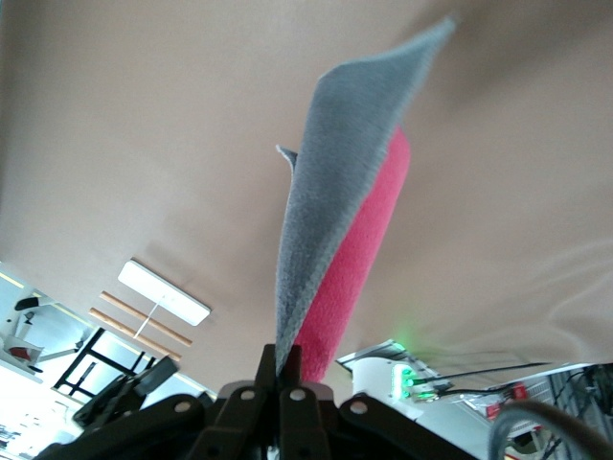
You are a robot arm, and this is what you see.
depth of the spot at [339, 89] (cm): 18.6
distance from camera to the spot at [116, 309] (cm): 106.9
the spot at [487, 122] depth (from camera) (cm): 48.3
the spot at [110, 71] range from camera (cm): 57.3
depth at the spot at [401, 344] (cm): 84.1
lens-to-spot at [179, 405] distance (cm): 10.8
